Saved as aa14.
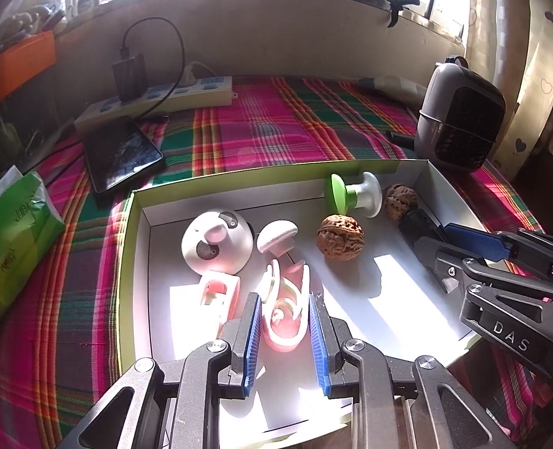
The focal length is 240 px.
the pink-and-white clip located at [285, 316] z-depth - 12.1 cm
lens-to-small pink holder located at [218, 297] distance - 11.3 cm
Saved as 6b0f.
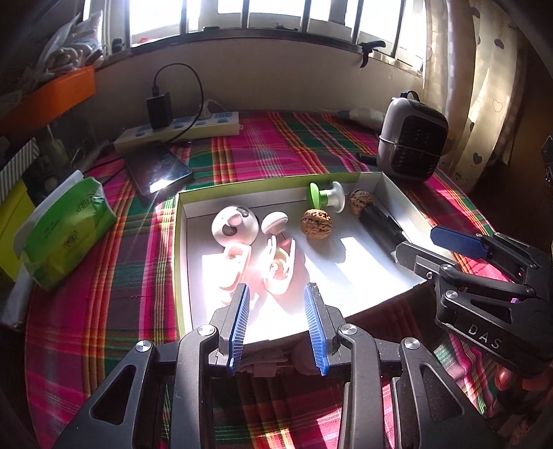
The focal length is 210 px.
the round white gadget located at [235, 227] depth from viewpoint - 18.3 cm
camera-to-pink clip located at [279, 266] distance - 17.1 cm
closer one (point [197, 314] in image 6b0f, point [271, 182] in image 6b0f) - point [197, 314] in image 6b0f
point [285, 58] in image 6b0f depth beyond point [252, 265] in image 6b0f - 18.7 cm
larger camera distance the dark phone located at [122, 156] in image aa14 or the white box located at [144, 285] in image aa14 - the dark phone
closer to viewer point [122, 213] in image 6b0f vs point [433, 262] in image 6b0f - point [433, 262] in image 6b0f
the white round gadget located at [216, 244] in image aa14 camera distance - 13.2 cm
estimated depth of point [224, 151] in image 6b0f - 30.1 cm
